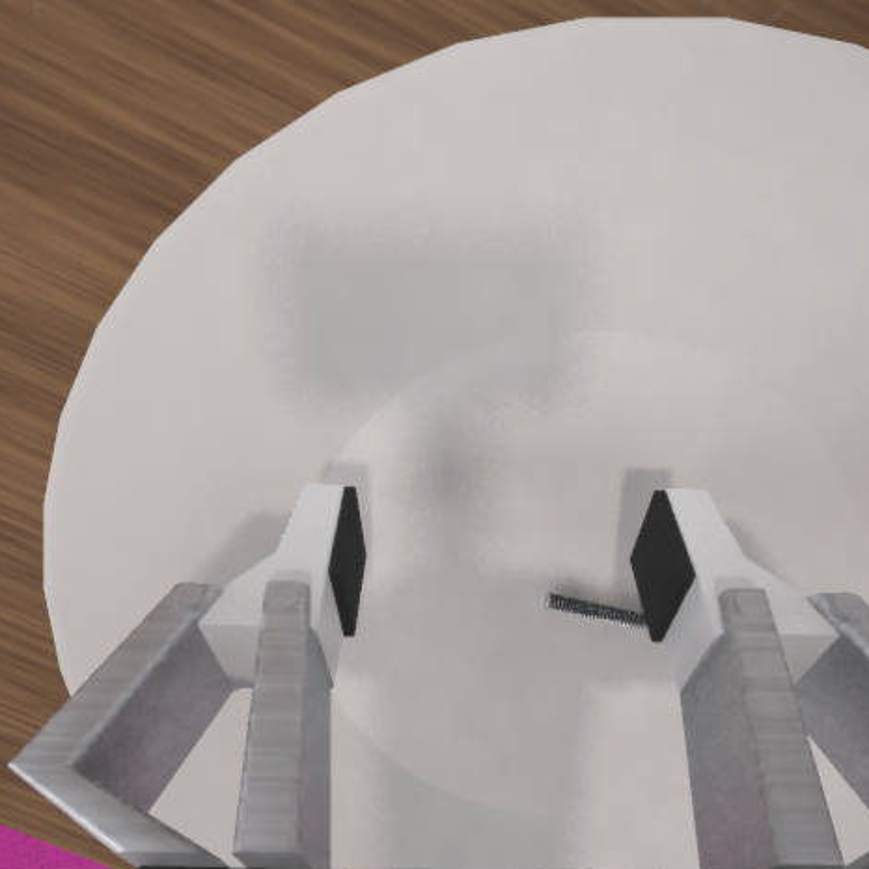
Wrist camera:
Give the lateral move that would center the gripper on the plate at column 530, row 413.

right 0.3 inches

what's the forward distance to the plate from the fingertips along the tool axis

0.9 inches

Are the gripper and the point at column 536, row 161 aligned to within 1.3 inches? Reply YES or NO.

NO

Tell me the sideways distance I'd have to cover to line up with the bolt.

right 1.0 inches

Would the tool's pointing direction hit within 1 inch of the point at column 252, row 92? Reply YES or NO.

NO

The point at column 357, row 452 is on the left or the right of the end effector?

left

